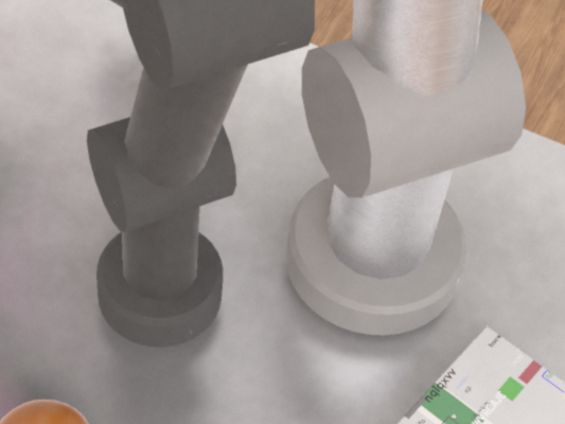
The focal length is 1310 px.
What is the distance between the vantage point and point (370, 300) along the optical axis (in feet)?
2.923

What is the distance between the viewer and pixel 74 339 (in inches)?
35.22

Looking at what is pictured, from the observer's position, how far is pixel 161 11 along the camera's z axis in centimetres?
57.0

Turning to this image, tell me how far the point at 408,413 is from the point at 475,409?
4.5 centimetres

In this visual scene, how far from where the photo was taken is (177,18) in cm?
57.2

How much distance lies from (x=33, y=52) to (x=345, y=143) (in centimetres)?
36.4

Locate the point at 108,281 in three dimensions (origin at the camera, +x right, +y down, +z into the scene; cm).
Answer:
(-11.7, 4.7, 88.3)

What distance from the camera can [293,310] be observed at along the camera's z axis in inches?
36.33

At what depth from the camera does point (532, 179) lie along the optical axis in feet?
3.314

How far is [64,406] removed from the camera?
0.802 meters

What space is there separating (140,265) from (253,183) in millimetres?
164

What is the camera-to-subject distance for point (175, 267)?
2.790 ft

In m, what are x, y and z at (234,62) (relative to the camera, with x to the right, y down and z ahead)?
(-0.022, -0.069, 0.601)

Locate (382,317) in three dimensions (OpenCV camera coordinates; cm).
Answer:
(6.8, 7.2, 89.3)

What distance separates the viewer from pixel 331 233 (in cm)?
90.5
